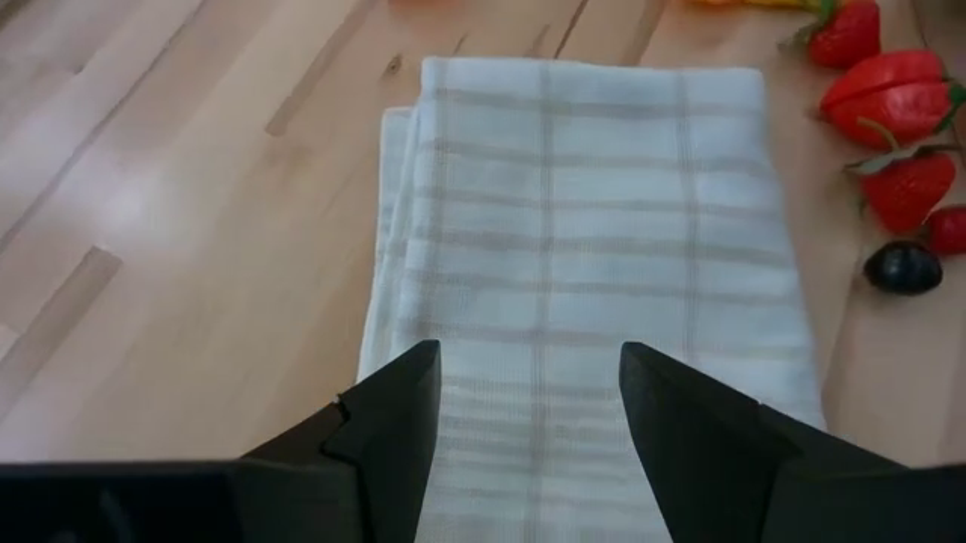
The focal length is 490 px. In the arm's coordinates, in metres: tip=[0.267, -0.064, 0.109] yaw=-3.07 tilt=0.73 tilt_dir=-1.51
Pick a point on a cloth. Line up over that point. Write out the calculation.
Cloth: pixel (584, 236)
Spot straight below the gripper: (511, 409)
Offset right in the image ≈ 0.032 m
Offset up in the image ≈ 0.072 m
Image right, in the arm's axes = (cos(yaw), sin(yaw)) = (cos(-3.07), sin(-3.07)) = (-0.997, -0.072)
Image up, in the arm's axes = (-sin(yaw), cos(yaw)) = (0.072, -0.997)
Move = offset right * image right + offset up * image up = 0.032 * (-0.997, -0.072) + 0.072 * (0.072, -0.997) = (-0.027, -0.074) m
New position = tip + move = (0.267, -0.064) + (-0.027, -0.074) = (0.240, -0.138) m
Distance to move = sqrt((-0.027)^2 + (-0.074)^2) = 0.079 m
Lined up already (within 0.02 m)? 0.079 >= 0.02, so no
